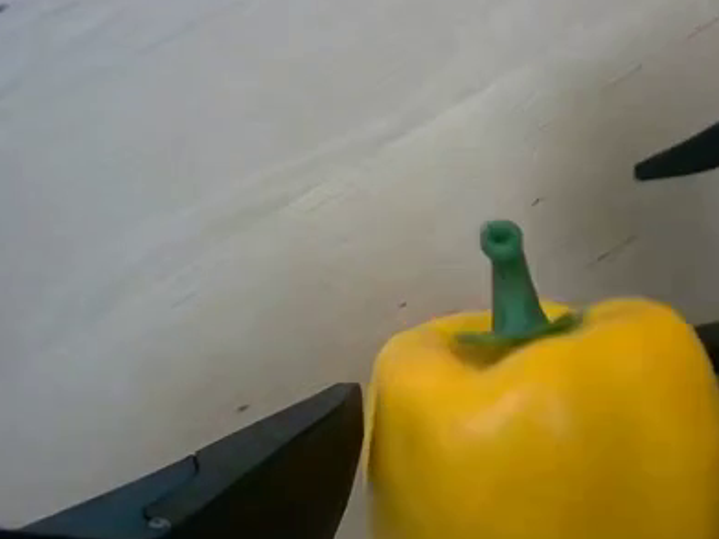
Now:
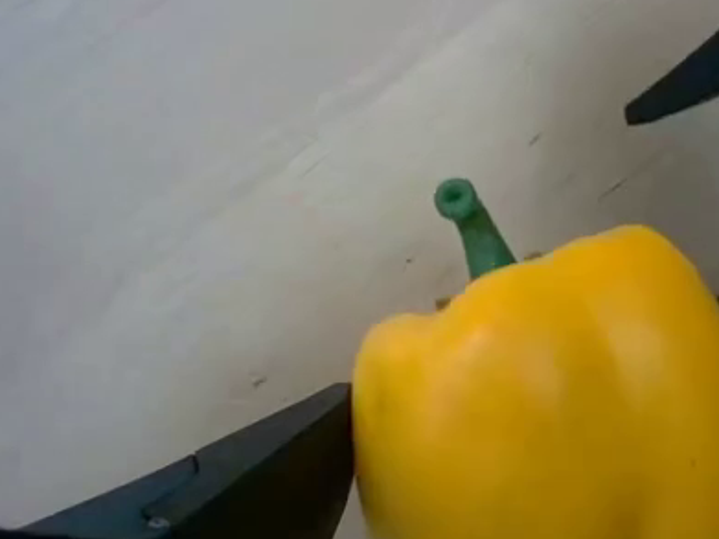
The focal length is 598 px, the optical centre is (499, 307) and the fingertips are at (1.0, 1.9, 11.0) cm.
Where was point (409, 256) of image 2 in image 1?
[405, 300]
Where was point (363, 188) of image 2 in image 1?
[368, 226]
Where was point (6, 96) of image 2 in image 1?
[22, 102]
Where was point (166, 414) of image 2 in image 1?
[151, 421]
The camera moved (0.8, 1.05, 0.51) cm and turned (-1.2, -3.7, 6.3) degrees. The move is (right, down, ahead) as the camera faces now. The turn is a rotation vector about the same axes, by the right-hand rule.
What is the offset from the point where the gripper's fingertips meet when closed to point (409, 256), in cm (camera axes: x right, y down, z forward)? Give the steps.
Same point in image 1: (405, 300)
Lens distortion: small
Corrected for the turn = (405, 300) rotated by (1.2, 3.7, -6.3) degrees = (443, 296)
Shift in y = 296 - 256 = 40 px
Pixels from centre = 296 - 307 = -11 px
Depth = (focal length * move down - pixels from centre * move ahead) / shift = (598 * 1.05 - (-11) * 0.51) / 40 = (627.9 - (-5.61)) / 40 = 633.51 / 40 = 15.8 cm
Right of the camera = (x - centre x) * depth / focal length = (409 - 499) * 15.8 / 598 = -2.4 cm
Down from the camera = (y - centre y) * depth / focal length = (256 - 307) * 15.8 / 598 = -1.3 cm
From the fingertips = (right, down, depth) - fingertips = (-2.4, -1.3, 15.8) - (1.0, 1.9, 11.0) = (-3.4, -3.2, 4.8) cm
Between the fingers? no
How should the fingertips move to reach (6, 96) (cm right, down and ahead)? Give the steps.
Same point in image 1: (22, 102)
Lens distortion: small
Corrected for the turn = (22, 102) rotated by (1.2, 3.7, -6.3) degrees = (60, 148)
Shift in x = 60 - 6 = 54 px
Pixels from centre = 60 - 499 = -439 px
Depth = (focal length * move right - pixels from centre * move ahead) / shift = (598 * 0.8 - (-439) * 0.51) / 54 = (478.4 - (-223.89)) / 54 = 702.29 / 54 = 13.0 cm
Right of the camera ~ -10.9 cm
Down from the camera ~ -4.7 cm
From the fingertips = (right, down, depth) - fingertips = (-10.9, -4.7, 13.0) - (1.0, 1.9, 11.0) = (-11.9, -6.6, 2.0) cm
Between the fingers? no
